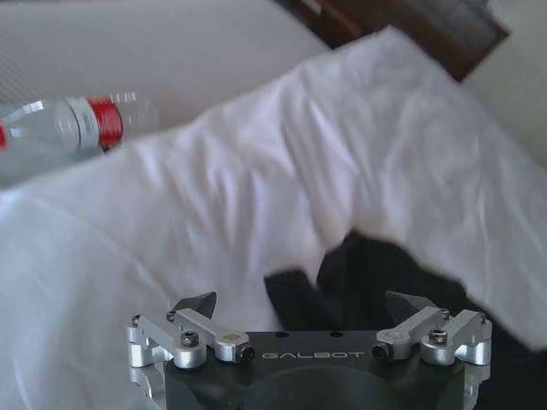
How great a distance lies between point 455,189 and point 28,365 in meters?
0.659

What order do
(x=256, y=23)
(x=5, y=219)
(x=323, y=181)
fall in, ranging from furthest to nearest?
1. (x=256, y=23)
2. (x=323, y=181)
3. (x=5, y=219)

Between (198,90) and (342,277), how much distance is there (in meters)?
0.565

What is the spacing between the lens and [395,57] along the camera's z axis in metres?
1.090

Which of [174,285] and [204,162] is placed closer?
[174,285]

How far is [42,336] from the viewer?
0.574 feet

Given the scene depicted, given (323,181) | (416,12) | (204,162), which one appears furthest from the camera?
(416,12)

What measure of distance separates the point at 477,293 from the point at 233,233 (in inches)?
13.61

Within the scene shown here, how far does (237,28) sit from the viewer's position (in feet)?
3.396

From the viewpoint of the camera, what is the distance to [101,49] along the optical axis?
25.96 inches

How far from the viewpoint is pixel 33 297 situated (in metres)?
0.189

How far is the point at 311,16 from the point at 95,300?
2.784 metres

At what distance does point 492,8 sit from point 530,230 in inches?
103.65

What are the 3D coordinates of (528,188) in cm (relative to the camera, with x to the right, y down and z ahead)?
(66.7, -4.4, 95.2)

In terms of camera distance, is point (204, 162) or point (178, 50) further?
point (178, 50)

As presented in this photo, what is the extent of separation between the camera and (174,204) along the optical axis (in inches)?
10.90

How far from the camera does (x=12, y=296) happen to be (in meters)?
0.185

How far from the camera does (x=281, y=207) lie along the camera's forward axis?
1.171 ft

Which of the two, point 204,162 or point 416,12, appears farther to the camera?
point 416,12

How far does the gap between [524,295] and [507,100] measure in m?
2.935

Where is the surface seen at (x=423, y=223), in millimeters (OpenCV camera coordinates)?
(204, 26, 498)

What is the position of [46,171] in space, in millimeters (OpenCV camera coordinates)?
(-265, -40, 438)

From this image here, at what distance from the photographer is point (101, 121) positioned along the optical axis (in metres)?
0.466
